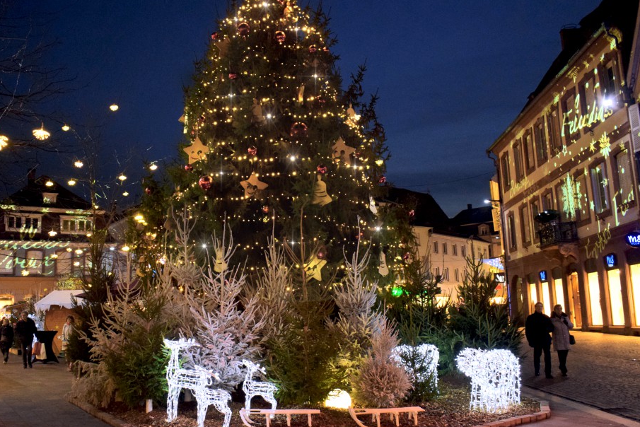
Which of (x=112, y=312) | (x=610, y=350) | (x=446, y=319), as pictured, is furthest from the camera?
(x=610, y=350)

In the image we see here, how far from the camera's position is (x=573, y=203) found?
107 ft

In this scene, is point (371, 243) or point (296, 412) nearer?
point (296, 412)

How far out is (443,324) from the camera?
540 inches

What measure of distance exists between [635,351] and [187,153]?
48.4ft

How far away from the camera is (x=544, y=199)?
36717 millimetres

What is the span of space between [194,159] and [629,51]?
1818cm

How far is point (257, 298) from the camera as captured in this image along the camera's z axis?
1073 centimetres

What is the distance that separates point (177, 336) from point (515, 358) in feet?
18.1

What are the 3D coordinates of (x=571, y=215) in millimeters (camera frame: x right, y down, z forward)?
(12057, 72, 33013)

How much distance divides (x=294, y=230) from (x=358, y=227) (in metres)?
1.86

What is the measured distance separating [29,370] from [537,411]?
15.3 metres

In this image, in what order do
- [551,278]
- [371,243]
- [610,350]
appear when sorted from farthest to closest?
[551,278] > [610,350] > [371,243]

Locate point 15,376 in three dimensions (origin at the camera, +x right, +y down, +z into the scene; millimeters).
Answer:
(-8314, 4461, 17937)

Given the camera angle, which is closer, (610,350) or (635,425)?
(635,425)

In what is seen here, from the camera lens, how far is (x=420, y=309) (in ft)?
47.5

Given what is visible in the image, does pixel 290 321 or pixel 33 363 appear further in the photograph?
pixel 33 363

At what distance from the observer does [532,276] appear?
39397mm

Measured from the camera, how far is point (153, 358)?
1065 centimetres

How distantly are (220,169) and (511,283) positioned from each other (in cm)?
3034

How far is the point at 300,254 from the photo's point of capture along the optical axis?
17873mm

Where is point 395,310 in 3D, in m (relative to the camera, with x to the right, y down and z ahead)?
(1.74, 2.25, 15.71)

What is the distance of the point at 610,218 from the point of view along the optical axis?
28760 millimetres
